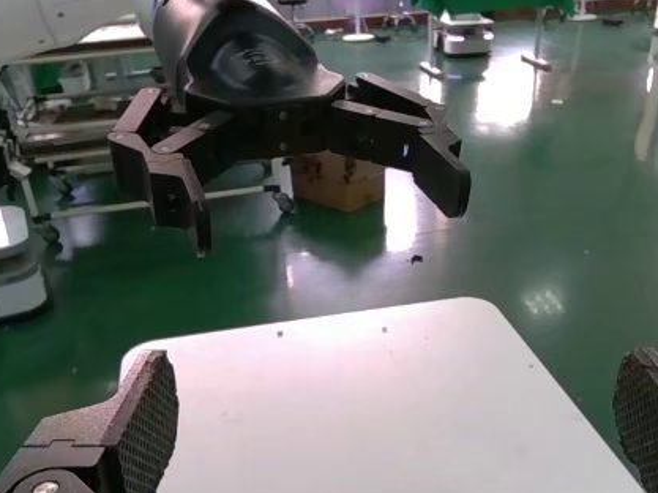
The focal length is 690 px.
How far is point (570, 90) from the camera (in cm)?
444.1
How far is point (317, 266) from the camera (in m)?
2.56
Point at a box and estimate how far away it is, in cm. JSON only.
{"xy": [336, 182], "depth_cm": 295.4}
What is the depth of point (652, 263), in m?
2.51
